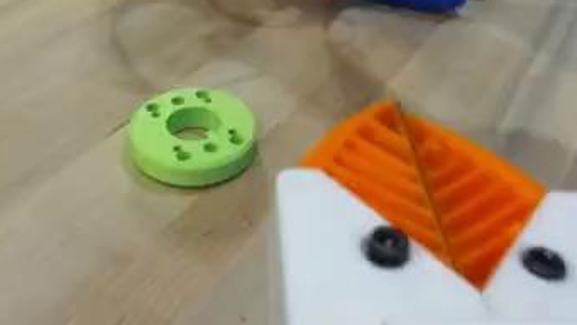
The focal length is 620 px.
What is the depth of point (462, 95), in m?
0.500
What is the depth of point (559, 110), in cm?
48.7
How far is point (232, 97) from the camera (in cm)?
45.3
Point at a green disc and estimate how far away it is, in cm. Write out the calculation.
Pixel: (193, 124)
Edges: (131, 137), (254, 137)
Size in pixels = 254 − 131 = 123 px
Physical size ≈ 8.3 cm
Distance = focal length × physical size ÷ size in pixels = 620 × 8.3 ÷ 123 = 41.8 cm
